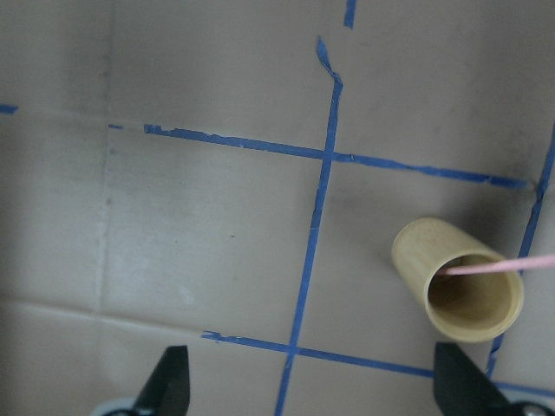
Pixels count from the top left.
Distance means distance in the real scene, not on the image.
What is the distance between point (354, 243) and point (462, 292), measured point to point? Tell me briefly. They're about 12.3 centimeters apart.
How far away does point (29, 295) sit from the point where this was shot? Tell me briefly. The camera is 50.0 centimeters from point (29, 295).
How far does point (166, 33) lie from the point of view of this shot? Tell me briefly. I'd estimate 43.2 centimeters.
